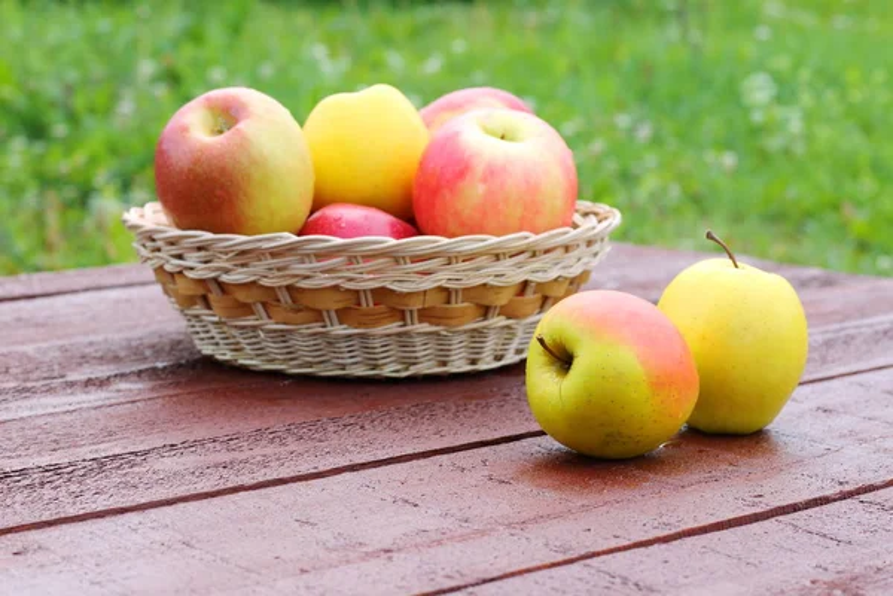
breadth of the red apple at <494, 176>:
8.0 cm
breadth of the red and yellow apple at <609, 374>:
7.4 cm
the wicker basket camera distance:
94.4 cm
